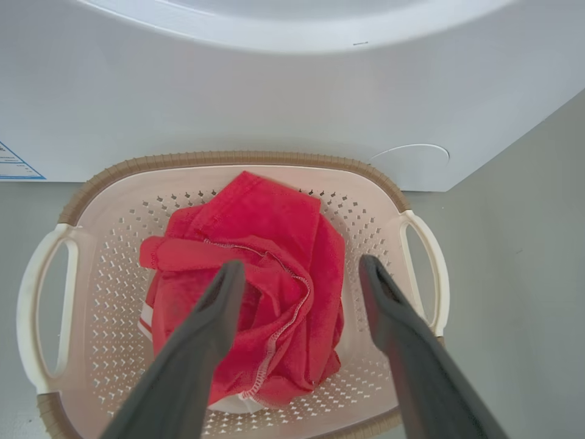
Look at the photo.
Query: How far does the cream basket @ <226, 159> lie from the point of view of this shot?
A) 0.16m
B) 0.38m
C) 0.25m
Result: C) 0.25m
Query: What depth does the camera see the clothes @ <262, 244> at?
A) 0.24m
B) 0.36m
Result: A) 0.24m
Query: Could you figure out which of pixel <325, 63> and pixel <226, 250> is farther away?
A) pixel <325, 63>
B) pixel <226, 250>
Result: B) pixel <226, 250>
